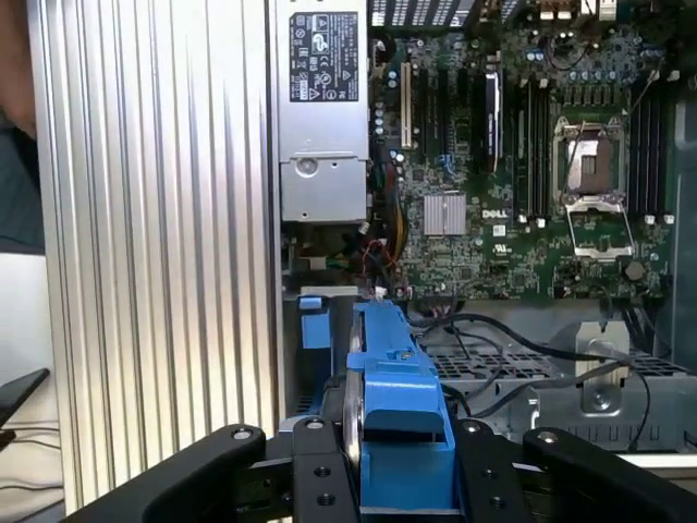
### Camera-wise, the spot at (x=289, y=55) or the spot at (x=485, y=351), which is closer? Reply in plain English.
Looks like the spot at (x=289, y=55).

### Need depth of the spot at (x=662, y=349) from the camera. Reply in plain English.
Somewhere near 18.9 inches.

### Of the two, the spot at (x=588, y=364) and the spot at (x=480, y=230), which one is farther back? Reply in plain English.
The spot at (x=480, y=230) is more distant.

### the camera and the spot at (x=534, y=403) more than 6.4 inches apart?
Yep

### I'm checking: the spot at (x=528, y=403) further than 30 inches from the camera?
Nope

### Give me the direct distance from the spot at (x=289, y=55) to the spot at (x=534, y=403). Reply in plain English.
Straight line: 13.9 inches.

